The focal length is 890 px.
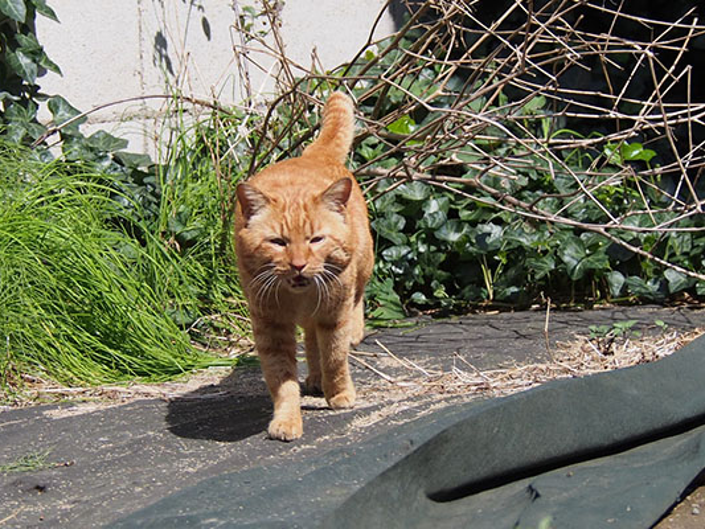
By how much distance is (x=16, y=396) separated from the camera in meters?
3.72

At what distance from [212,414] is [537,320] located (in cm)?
215

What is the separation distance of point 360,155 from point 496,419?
335 cm

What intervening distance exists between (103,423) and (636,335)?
8.22ft

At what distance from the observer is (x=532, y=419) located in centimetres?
249

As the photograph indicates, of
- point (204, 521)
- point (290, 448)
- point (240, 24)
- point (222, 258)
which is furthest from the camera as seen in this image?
point (240, 24)

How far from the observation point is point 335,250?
324 centimetres

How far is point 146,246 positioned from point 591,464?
3.06 metres

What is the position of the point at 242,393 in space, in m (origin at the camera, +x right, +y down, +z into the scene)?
(-0.47, 0.56, 3.85)

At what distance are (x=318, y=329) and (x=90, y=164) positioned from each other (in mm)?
2263

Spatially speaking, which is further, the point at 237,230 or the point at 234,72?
the point at 234,72

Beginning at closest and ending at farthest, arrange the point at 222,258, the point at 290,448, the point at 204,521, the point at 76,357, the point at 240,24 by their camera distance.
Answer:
1. the point at 204,521
2. the point at 290,448
3. the point at 76,357
4. the point at 222,258
5. the point at 240,24

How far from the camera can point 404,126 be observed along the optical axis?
5.65 meters

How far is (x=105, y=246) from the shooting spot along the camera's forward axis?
14.2 feet

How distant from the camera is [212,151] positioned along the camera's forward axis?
5.06 metres

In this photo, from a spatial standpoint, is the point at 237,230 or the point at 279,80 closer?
the point at 237,230

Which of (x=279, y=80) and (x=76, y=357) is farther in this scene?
(x=279, y=80)

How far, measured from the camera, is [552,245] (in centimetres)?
531

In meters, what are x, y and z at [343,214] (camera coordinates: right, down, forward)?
(-0.03, -0.18, 3.30)

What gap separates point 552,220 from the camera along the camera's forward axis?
4.48 m

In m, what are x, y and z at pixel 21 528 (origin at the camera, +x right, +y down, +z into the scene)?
(-0.91, 0.73, 2.45)

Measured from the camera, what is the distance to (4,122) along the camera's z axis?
197 inches

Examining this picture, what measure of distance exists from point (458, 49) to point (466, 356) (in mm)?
2895
